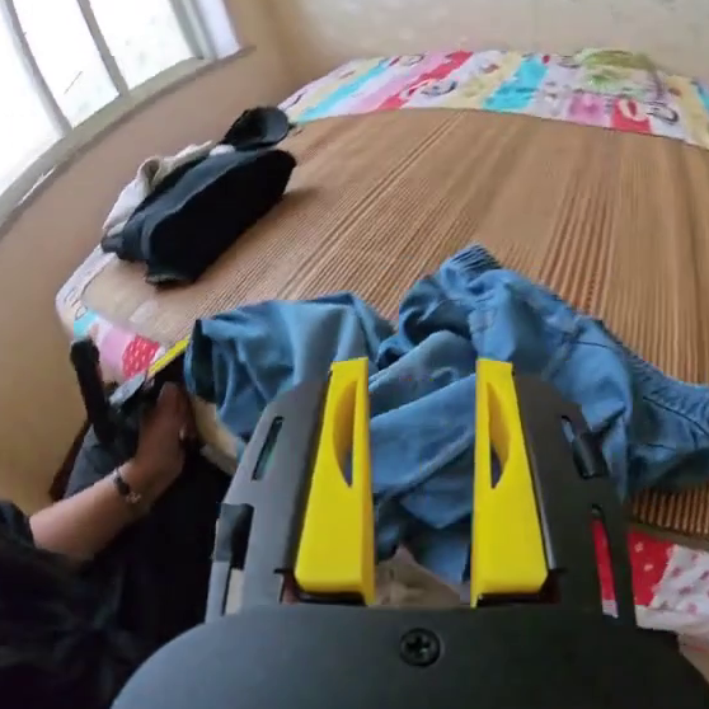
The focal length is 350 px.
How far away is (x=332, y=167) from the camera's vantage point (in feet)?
2.465

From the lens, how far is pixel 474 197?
0.531 metres

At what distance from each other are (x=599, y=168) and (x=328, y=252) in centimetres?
51.3

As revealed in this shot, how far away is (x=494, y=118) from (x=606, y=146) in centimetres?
28.3

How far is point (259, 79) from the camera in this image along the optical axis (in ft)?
5.239

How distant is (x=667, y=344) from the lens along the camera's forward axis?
287 millimetres

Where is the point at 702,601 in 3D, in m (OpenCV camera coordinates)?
(0.278, 0.207, 0.152)

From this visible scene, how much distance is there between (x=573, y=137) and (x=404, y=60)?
1.137m

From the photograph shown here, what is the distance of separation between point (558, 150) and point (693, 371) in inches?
20.64

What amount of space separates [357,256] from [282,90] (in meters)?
1.849

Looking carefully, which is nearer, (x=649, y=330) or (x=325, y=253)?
(x=649, y=330)

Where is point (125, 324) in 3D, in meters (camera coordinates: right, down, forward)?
(-0.468, -0.064, 0.653)

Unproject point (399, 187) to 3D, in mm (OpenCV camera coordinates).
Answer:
(74, -307, 611)

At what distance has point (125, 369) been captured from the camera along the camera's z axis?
0.585m

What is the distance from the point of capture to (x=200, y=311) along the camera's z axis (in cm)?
58.0

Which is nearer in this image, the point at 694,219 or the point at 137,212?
the point at 694,219

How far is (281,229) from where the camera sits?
2.126 ft

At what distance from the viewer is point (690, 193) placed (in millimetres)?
396

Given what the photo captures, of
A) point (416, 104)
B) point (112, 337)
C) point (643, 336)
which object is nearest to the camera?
point (643, 336)

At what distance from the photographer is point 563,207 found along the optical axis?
1.506ft

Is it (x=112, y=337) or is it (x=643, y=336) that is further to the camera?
(x=112, y=337)

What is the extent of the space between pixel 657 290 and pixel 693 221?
20.1 cm

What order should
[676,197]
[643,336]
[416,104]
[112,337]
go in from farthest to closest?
[416,104] > [112,337] > [676,197] > [643,336]
